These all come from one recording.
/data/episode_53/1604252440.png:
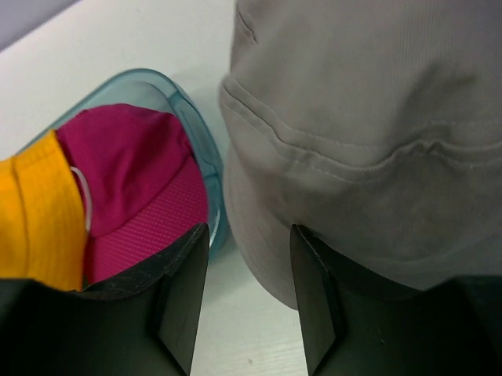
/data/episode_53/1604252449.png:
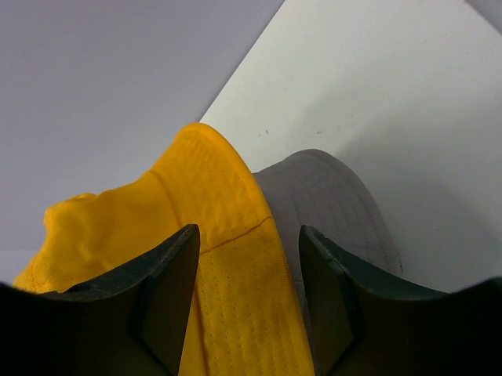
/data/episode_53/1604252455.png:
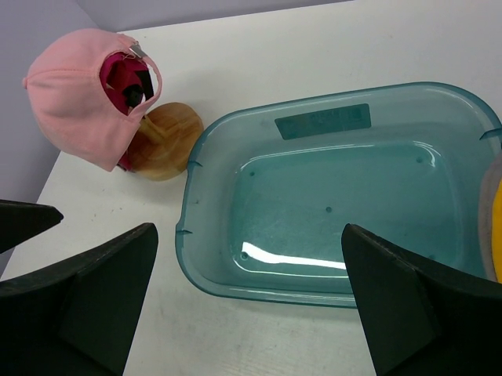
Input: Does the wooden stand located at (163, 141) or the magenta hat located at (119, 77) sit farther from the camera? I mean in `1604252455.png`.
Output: wooden stand
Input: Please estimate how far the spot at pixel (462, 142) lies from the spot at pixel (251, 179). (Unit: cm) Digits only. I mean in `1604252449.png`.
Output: 19.5
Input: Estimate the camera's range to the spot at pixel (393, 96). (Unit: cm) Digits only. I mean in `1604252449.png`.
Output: 30.4
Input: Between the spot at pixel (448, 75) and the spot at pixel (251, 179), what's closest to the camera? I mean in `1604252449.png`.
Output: spot at pixel (251, 179)
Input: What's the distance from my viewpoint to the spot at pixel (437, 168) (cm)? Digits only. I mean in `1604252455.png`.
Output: 38.6
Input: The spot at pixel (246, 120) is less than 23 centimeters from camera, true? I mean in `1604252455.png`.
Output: No
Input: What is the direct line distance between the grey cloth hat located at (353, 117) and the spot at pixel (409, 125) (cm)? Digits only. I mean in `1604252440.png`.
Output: 1.7
